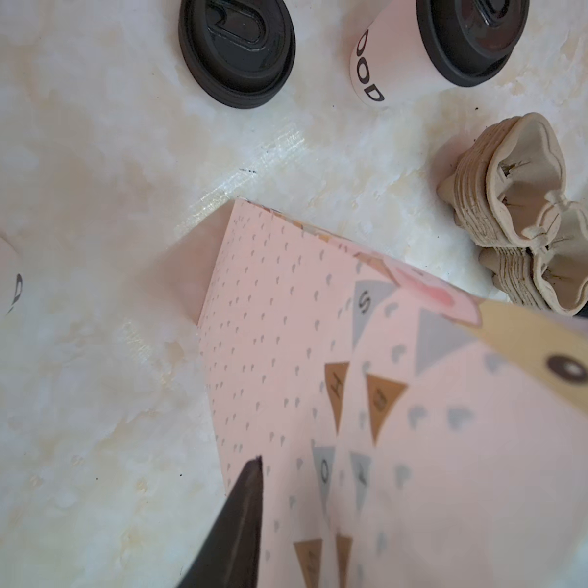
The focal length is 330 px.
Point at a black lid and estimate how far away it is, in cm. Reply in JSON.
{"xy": [470, 31], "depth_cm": 20.9}
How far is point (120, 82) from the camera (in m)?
0.240
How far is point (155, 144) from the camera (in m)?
0.255
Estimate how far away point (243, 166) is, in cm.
28.4
